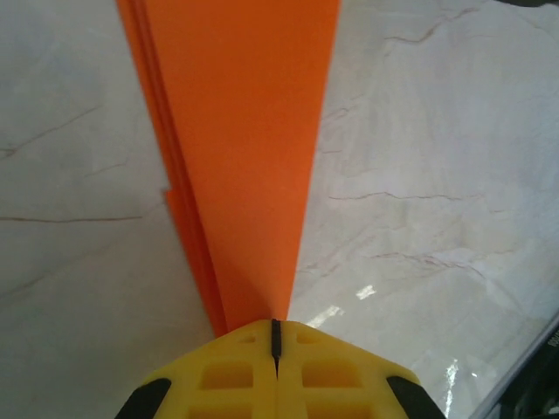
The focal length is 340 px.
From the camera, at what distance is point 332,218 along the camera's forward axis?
0.11 m

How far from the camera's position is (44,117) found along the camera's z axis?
0.06 meters

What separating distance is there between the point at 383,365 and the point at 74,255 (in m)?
0.07

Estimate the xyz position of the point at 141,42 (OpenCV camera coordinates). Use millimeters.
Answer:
(-26, -34, 68)

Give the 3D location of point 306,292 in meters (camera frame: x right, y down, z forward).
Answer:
(0.010, 0.027, 0.111)

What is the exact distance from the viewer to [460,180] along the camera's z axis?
15.2cm

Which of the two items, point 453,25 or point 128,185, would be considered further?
point 453,25

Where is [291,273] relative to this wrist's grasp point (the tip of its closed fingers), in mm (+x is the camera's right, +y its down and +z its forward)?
(4, -16, 11)

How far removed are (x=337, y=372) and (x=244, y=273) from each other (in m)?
0.04

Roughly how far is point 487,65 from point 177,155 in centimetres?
14.0

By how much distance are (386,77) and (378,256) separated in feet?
0.21

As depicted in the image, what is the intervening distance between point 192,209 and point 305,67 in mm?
48

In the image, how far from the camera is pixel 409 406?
5.4 cm

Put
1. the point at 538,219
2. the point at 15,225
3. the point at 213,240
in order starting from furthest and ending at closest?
1. the point at 538,219
2. the point at 213,240
3. the point at 15,225

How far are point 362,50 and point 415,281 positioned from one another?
9.8 centimetres

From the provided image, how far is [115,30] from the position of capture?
6.4cm

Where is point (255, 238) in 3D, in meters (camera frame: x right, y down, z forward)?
(-0.005, 0.008, 0.093)

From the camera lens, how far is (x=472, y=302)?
0.622ft

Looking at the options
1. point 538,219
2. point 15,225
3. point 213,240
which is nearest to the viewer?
point 15,225

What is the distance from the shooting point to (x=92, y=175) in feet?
0.22

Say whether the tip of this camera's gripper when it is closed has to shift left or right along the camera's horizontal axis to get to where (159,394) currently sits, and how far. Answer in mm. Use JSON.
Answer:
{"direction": "left", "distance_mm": 20}

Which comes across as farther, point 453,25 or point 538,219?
point 538,219

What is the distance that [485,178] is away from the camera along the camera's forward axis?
166mm

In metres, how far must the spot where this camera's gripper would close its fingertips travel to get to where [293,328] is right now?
0.01

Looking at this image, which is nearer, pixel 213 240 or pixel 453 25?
pixel 213 240

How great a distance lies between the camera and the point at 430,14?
0.12 metres

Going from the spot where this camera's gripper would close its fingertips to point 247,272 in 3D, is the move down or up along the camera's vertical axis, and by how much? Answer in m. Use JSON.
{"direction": "up", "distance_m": 0.018}
